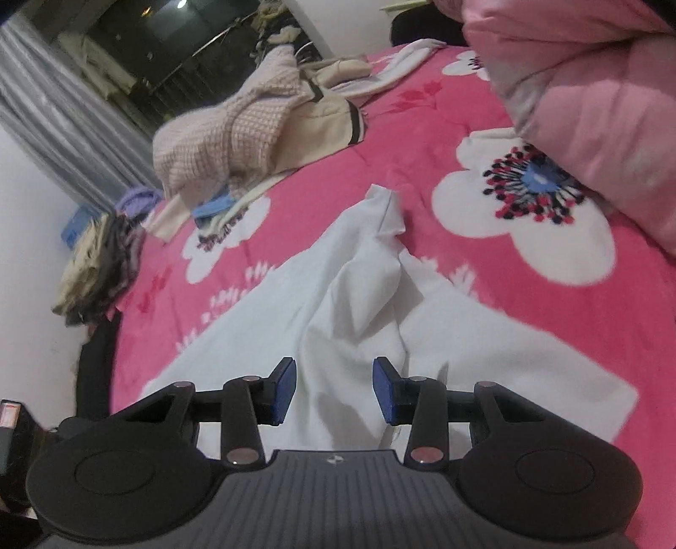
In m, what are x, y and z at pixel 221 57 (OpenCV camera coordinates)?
(-1.140, -2.304, 2.342)

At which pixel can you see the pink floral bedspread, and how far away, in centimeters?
[423, 139], 36.5 centimeters

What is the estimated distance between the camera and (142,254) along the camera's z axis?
29.05 inches

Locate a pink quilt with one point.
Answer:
(592,93)

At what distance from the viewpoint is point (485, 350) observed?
178 millimetres

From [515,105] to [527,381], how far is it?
0.745 ft

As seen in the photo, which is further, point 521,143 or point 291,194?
point 291,194

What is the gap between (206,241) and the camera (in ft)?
1.704

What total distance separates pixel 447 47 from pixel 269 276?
0.686 metres

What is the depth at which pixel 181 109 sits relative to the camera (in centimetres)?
255.9

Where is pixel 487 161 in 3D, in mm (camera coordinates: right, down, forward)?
(161, -138, 291)

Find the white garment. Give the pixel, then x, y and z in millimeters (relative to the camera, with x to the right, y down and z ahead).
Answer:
[338,304], at (1, 10, 208)

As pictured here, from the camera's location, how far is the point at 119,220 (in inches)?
27.95

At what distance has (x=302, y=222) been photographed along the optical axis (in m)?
0.388

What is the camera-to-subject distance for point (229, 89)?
259.4 cm

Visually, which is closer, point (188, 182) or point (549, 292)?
point (549, 292)

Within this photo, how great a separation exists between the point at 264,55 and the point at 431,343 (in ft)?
7.441

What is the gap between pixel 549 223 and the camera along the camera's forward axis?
0.707ft

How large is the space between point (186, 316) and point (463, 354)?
1.232 feet

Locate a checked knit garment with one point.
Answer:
[224,139]

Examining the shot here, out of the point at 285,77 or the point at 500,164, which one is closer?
the point at 500,164
